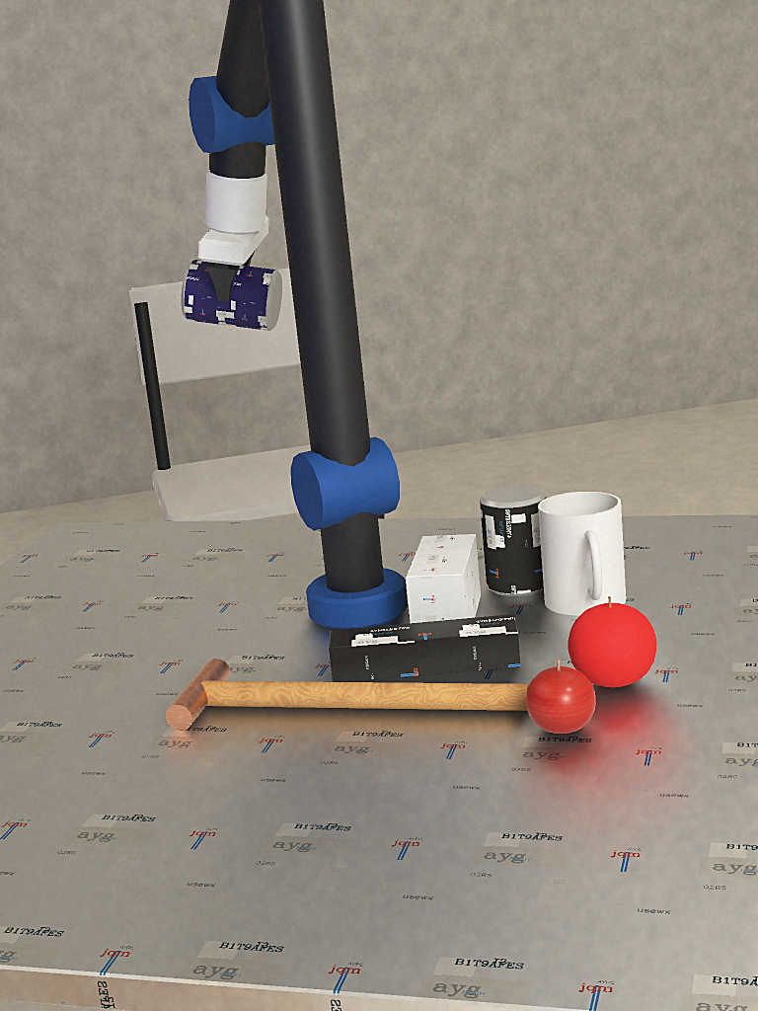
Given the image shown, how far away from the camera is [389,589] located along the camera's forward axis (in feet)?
5.508

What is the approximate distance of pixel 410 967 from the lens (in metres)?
1.056

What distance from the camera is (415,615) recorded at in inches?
63.40

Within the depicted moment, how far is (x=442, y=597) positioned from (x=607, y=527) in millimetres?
191

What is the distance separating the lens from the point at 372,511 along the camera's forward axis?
1.668m

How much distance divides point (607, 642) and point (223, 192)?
0.722 meters

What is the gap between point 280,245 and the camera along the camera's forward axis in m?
4.789

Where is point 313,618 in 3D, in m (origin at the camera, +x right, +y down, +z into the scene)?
(-0.072, 0.124, 1.697)

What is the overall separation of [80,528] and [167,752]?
778 millimetres

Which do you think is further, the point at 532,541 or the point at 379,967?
the point at 532,541

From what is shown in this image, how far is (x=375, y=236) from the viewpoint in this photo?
484.7 centimetres

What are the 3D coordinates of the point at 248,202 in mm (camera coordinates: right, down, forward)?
(-152, -351, 1792)

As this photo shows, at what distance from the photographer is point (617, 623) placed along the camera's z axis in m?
1.429

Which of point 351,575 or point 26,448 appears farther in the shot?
point 26,448

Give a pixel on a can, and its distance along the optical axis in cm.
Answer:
(244, 303), 183.8 cm

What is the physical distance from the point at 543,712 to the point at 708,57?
4.029 metres

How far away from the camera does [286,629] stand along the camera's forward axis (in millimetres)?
1692

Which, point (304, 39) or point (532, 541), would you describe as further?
point (532, 541)

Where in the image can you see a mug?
(581,551)
